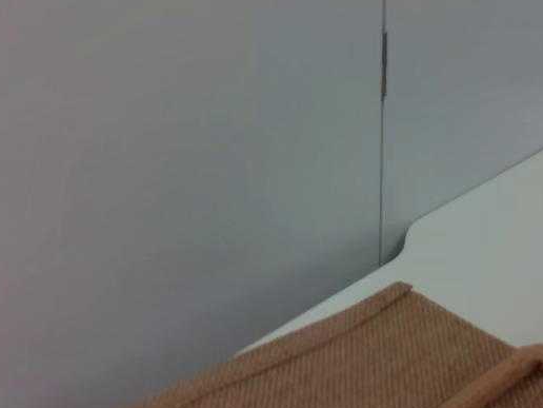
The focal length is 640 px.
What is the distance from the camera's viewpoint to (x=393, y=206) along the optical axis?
0.480 metres

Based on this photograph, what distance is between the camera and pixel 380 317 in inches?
14.34

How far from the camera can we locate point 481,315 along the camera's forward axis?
390 millimetres

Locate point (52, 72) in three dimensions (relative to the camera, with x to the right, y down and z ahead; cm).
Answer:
(-9.7, -5.8, 28.4)

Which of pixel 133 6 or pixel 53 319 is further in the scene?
pixel 53 319

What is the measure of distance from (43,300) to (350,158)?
0.709 ft

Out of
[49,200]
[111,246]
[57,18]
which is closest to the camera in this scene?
[57,18]

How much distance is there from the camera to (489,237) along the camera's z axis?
471 mm

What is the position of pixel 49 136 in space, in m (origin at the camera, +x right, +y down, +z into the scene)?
(-0.101, -0.031, 0.293)

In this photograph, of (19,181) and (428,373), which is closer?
(19,181)

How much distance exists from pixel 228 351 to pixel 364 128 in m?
0.173

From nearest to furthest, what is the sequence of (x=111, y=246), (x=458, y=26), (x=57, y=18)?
(x=57, y=18), (x=111, y=246), (x=458, y=26)

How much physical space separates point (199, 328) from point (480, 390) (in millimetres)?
170

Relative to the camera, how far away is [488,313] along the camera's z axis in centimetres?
39.1

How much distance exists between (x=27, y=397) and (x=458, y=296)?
258 millimetres

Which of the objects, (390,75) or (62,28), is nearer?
(62,28)

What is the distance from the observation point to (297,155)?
1.306 feet

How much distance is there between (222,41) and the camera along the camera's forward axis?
33.6cm

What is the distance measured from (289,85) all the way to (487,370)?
0.188 meters

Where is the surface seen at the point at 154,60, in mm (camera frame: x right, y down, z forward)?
(-57, -70, 314)

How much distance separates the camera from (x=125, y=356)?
363 millimetres

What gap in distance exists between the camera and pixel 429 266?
0.445 meters

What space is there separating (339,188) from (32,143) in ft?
0.696
